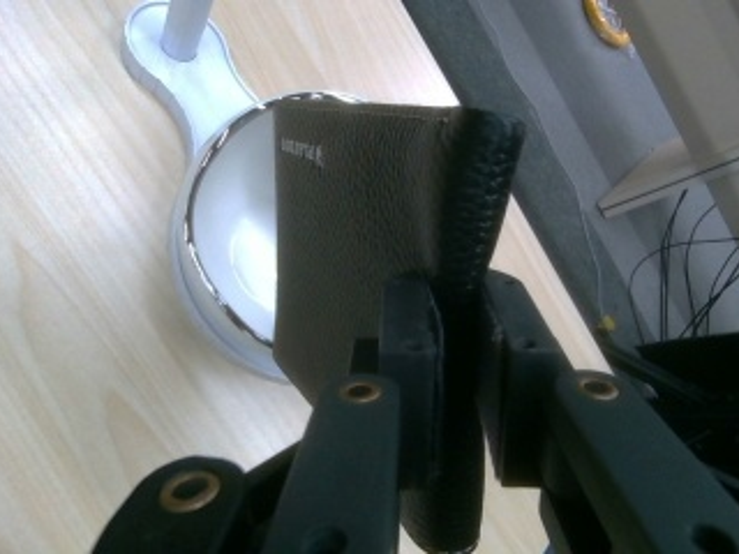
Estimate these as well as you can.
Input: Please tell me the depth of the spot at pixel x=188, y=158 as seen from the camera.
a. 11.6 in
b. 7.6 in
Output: a
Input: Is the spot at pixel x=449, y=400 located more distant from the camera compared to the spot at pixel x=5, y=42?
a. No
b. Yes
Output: a
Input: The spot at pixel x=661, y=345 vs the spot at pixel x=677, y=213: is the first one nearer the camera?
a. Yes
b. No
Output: a
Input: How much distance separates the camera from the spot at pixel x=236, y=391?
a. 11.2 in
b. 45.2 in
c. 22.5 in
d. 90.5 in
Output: a
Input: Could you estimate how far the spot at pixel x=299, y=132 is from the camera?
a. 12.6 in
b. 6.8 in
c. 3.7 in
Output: b
